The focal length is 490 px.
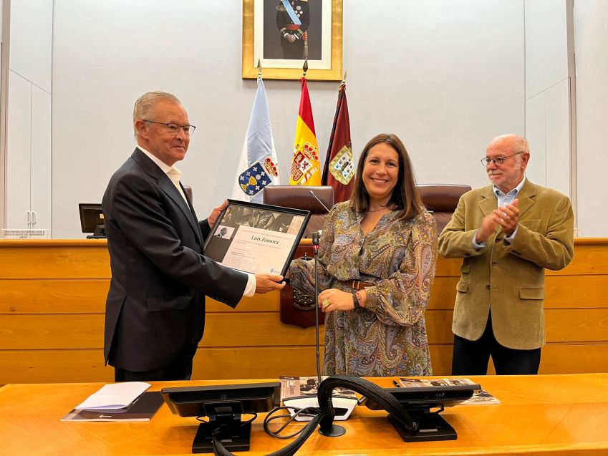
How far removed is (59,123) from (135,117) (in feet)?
11.8

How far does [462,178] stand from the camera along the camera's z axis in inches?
202

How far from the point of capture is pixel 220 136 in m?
4.97

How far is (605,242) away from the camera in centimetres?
250

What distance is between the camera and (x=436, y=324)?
8.05 feet

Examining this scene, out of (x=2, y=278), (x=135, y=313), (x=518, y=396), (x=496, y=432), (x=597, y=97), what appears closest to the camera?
(x=496, y=432)

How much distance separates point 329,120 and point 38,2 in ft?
9.73

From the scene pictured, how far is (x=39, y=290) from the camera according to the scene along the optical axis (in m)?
2.35

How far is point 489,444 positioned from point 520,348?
1.15 meters

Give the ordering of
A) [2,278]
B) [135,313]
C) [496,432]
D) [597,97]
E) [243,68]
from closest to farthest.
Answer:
[496,432] → [135,313] → [2,278] → [597,97] → [243,68]

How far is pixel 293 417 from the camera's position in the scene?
1.07m

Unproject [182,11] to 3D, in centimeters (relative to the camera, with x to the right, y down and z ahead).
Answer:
(-123, -218, 493)

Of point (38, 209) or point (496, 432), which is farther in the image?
point (38, 209)

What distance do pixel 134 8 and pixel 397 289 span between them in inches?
179

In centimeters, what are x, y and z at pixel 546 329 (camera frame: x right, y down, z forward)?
(122, 51, 245)

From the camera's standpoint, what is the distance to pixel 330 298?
60.4 inches

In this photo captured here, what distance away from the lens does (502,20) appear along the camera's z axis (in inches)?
202

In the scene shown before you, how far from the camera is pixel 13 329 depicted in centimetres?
233

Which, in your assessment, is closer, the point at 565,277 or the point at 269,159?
the point at 565,277

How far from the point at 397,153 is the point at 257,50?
3.64 meters

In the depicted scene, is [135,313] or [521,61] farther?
[521,61]

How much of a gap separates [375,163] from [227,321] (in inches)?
45.1

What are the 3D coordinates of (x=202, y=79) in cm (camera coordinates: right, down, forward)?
(-103, -151, 494)
